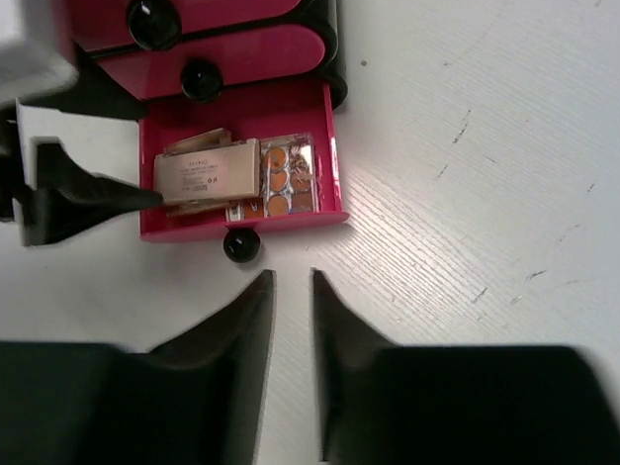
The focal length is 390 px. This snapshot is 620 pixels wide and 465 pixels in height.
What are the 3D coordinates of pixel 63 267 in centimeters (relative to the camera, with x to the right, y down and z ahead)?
(-24.3, 3.5, 37.7)

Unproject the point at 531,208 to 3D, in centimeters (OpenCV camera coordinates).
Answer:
(17.3, -1.9, 30.0)

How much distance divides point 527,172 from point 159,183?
0.306 meters

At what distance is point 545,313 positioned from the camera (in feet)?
0.924

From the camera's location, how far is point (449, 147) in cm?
32.5

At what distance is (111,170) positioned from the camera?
15.42 inches

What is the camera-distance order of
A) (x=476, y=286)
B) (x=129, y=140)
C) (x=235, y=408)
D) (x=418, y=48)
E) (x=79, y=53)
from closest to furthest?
1. (x=235, y=408)
2. (x=79, y=53)
3. (x=476, y=286)
4. (x=418, y=48)
5. (x=129, y=140)

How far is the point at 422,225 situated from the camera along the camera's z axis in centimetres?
31.5

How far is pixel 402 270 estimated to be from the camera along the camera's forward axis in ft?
1.015

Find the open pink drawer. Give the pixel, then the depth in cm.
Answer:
[190, 233], 32.6 cm

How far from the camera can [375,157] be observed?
13.24 inches

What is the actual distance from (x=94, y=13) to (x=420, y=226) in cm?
26.7

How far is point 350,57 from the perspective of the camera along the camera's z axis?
364mm

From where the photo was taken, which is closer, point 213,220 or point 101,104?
point 101,104

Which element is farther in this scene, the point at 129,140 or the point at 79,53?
the point at 129,140

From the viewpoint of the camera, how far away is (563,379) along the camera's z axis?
0.032 metres

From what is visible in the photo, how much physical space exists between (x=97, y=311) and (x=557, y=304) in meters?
0.388

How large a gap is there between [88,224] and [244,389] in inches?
8.30
